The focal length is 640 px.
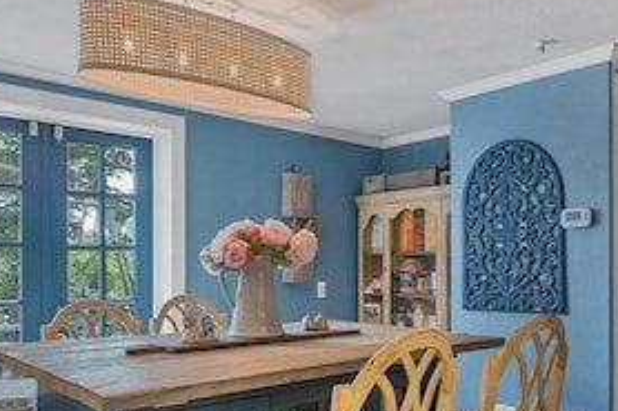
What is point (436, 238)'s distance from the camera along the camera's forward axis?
4108 mm

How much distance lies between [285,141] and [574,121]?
197 cm

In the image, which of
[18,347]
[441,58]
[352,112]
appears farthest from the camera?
[352,112]

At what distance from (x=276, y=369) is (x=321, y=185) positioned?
3008mm

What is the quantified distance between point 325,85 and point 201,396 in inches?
94.5

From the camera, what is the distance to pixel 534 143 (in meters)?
3.17

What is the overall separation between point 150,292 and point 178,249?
1.05 ft

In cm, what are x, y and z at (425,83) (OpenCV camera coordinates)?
(64, -63, 350)

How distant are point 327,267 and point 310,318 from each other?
1968 mm

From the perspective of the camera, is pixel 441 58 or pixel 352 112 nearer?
pixel 441 58

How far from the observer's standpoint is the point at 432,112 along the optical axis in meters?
4.13

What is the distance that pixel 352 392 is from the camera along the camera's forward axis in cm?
126

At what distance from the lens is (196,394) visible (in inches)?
57.1

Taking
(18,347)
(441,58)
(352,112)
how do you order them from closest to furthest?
(18,347), (441,58), (352,112)

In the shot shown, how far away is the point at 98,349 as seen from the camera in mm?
2064

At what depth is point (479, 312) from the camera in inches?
132

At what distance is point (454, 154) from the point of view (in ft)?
11.8

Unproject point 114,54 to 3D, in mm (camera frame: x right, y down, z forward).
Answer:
(-534, -407, 1909)

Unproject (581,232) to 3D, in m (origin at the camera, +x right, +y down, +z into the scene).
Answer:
(1.30, 0.13, 2.95)

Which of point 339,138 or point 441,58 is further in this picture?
point 339,138

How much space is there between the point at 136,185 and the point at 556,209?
235cm

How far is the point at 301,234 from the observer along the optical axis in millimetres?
2203
